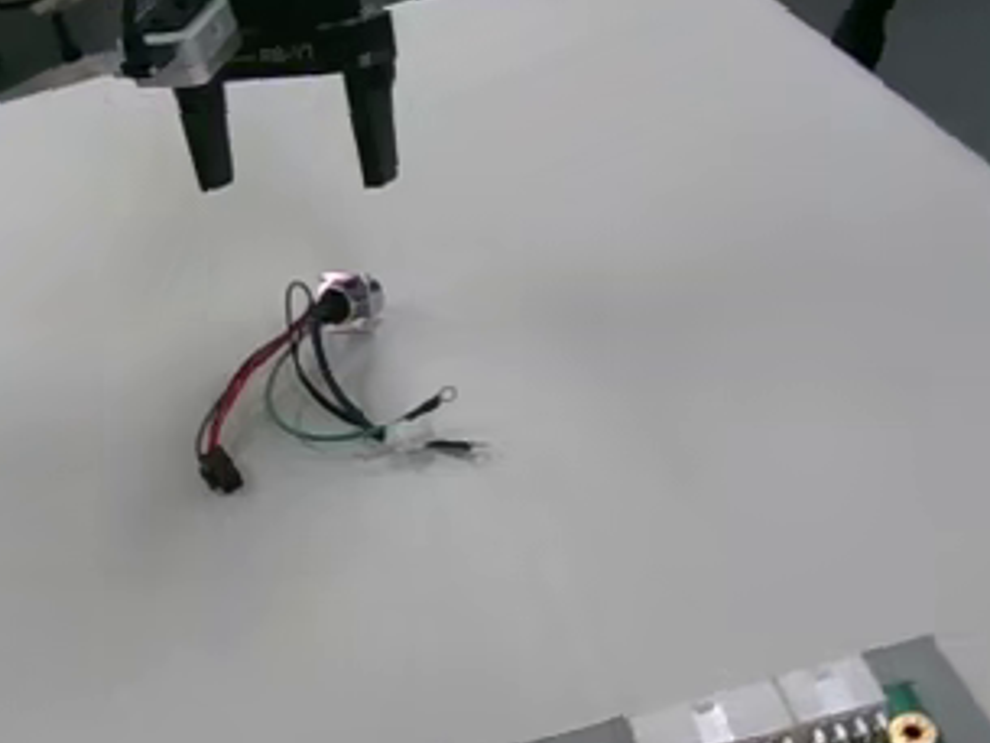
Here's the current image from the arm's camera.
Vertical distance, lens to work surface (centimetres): 35.6
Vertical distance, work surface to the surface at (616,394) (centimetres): 0.0
